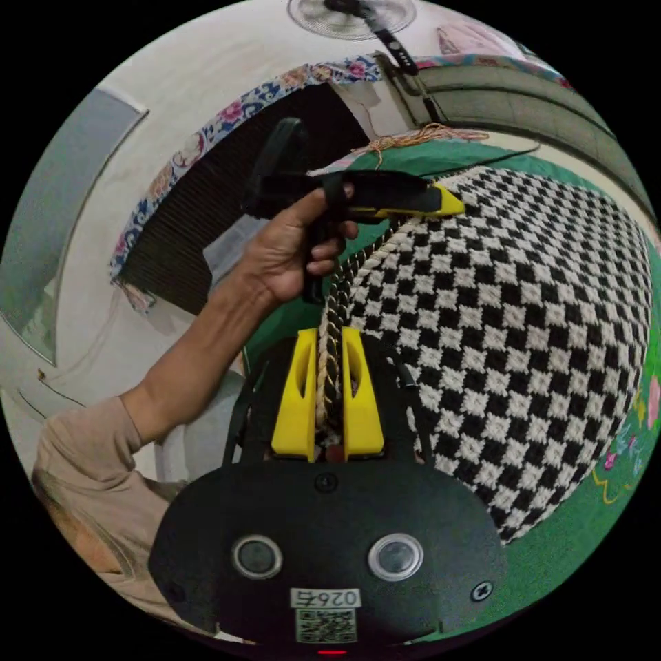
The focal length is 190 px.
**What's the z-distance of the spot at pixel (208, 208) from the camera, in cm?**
66.0 centimeters.

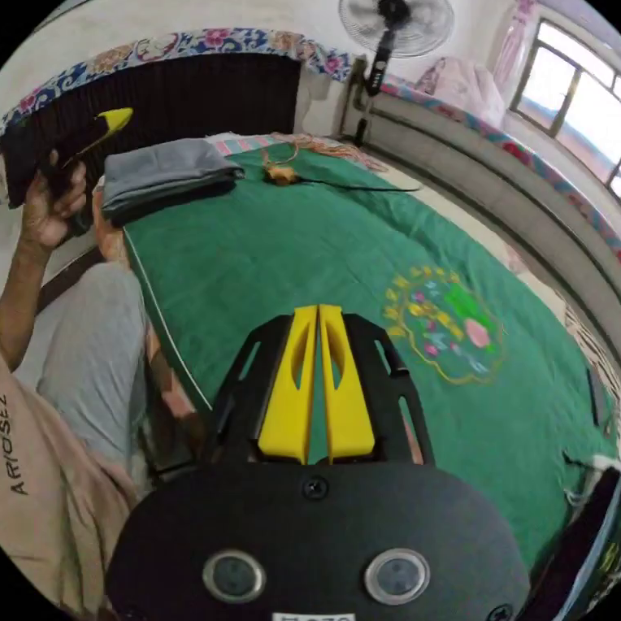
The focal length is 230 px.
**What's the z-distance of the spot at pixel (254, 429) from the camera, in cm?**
6.4 centimeters.

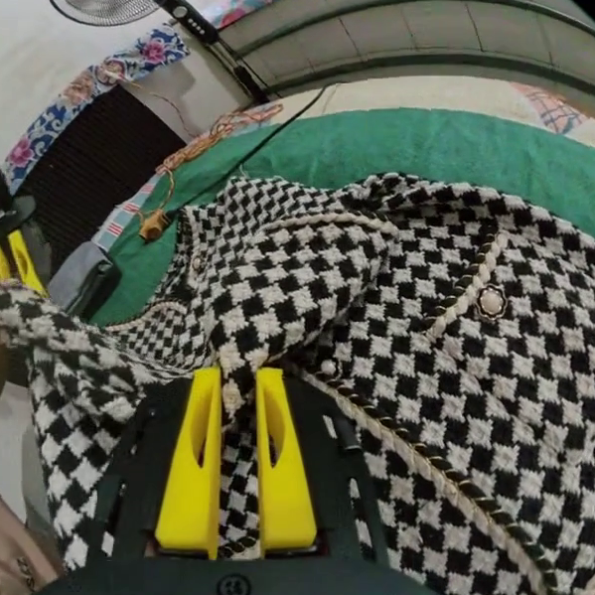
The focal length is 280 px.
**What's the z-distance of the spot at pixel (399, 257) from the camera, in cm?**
29.0 centimeters.

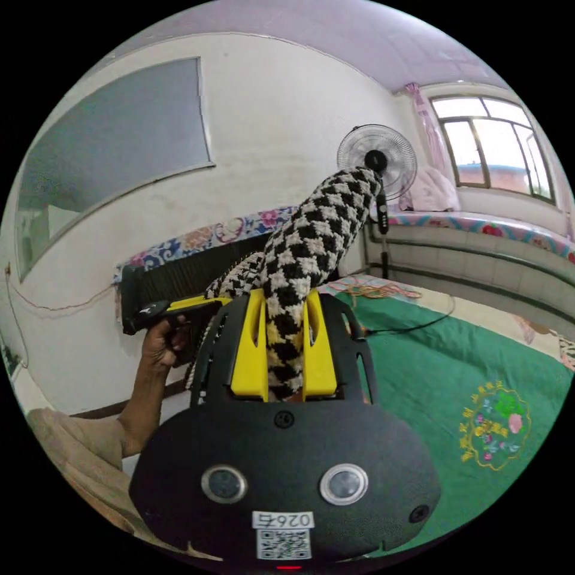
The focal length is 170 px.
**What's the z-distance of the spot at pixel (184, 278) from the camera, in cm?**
79.7 centimeters.

